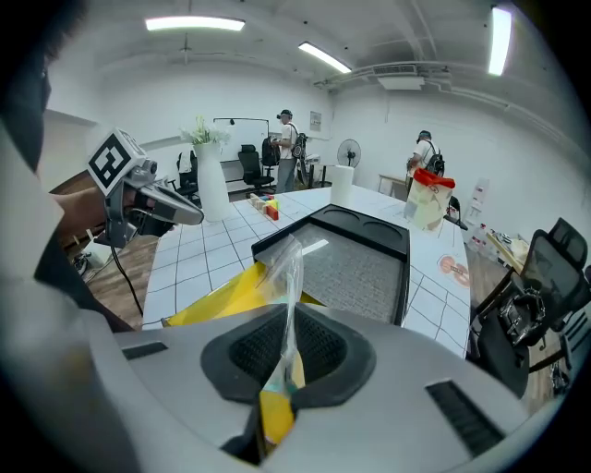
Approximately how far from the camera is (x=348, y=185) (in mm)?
409

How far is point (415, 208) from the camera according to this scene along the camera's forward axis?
0.471 m

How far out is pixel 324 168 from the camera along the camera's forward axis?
3.483 metres

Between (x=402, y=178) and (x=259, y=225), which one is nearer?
(x=259, y=225)

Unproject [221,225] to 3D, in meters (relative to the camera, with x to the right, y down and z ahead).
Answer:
(-0.226, -0.026, 0.400)

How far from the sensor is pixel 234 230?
380 mm

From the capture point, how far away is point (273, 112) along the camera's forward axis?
263.6 cm

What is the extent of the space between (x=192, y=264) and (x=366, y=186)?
4.027m

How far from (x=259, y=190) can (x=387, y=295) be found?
3.204 metres

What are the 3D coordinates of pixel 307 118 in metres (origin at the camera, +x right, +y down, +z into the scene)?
(0.339, -3.129, 3.134)

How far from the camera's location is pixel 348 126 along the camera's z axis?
321.4 cm

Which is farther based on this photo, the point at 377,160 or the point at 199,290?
the point at 377,160

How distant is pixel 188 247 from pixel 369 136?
4.247 metres

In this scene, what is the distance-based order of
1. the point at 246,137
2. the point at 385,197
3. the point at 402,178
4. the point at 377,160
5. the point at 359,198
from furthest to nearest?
the point at 377,160 > the point at 246,137 > the point at 402,178 > the point at 385,197 > the point at 359,198

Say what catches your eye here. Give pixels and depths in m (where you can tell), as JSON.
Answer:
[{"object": "yellow container", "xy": [222, 298], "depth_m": 0.172}, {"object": "small package", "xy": [288, 262]}]

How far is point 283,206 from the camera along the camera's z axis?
54.8cm

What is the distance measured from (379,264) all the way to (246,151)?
3.112m

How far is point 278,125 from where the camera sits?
9.363ft
